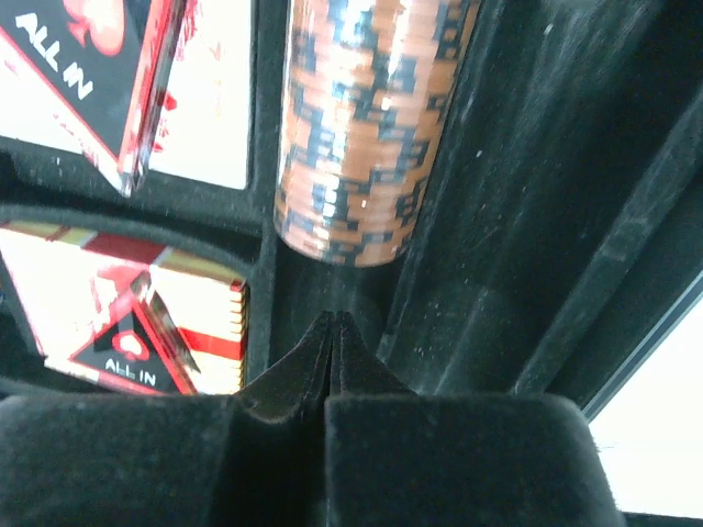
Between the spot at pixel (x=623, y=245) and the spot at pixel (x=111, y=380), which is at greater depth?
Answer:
spot at pixel (x=111, y=380)
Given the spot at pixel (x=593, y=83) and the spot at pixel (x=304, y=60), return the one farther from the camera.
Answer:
spot at pixel (x=593, y=83)
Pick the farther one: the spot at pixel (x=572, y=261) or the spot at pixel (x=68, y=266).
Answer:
spot at pixel (x=68, y=266)
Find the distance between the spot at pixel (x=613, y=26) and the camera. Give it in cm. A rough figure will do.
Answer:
10
